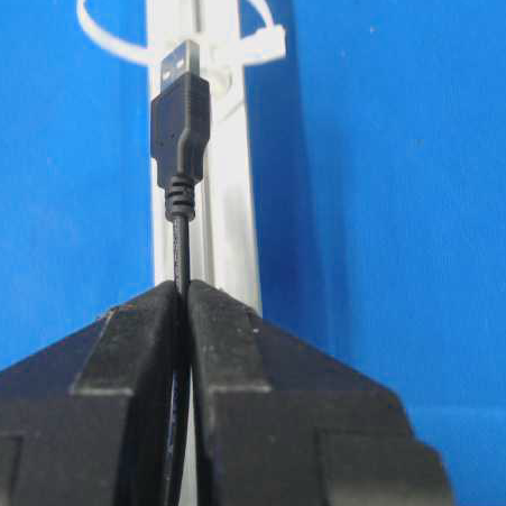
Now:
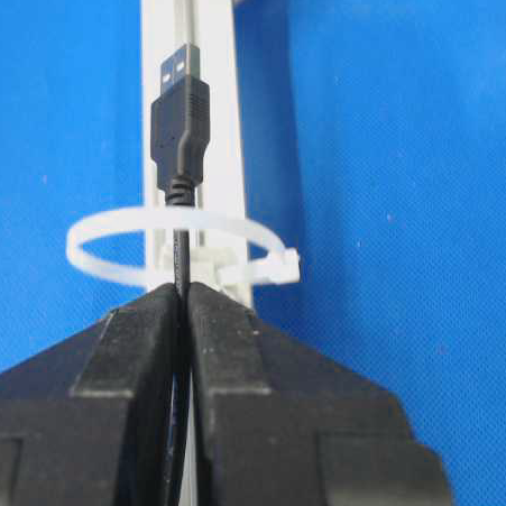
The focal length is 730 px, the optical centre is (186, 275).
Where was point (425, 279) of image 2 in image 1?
[405, 84]
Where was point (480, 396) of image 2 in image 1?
[452, 181]
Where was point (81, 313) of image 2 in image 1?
[92, 117]
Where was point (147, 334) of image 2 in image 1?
on the gripper
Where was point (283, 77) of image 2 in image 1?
out of view
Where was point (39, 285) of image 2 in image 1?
[53, 94]
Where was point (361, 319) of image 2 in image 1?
[346, 118]
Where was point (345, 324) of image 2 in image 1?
[330, 123]
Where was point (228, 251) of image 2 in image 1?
[223, 39]
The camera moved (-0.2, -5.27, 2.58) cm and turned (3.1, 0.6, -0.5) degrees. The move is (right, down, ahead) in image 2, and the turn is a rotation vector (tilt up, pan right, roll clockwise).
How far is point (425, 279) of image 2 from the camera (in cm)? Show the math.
Same point in image 1: (405, 84)
Lens distortion: small
Corrected for the turn = (405, 84) rotated by (-3.1, -0.6, 0.5) degrees = (395, 128)
Parallax in y = 128 − 279 = -151 px
Pixels from centre = 128 − 275 = -147 px
Depth = (focal length × move down − pixels from centre × move ahead) / parallax = (730 × (-5.27) − (-147) × 2.58) / (-151) = (-3847.1 − (-379.26)) / (-151) = -3467.84 / (-151) = 23.0 cm
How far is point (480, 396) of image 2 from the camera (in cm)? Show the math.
Same point in image 1: (452, 181)
Lens distortion: small
Corrected for the turn = (452, 181) rotated by (-3.1, -0.6, 0.5) degrees = (443, 223)
Parallax in y = 223 − 396 = -173 px
Pixels from centre = 223 − 275 = -52 px
Depth = (focal length × move down − pixels from centre × move ahead) / parallax = (730 × (-5.27) − (-52) × 2.58) / (-173) = (-3847.1 − (-134.16)) / (-173) = -3712.94 / (-173) = 21.5 cm
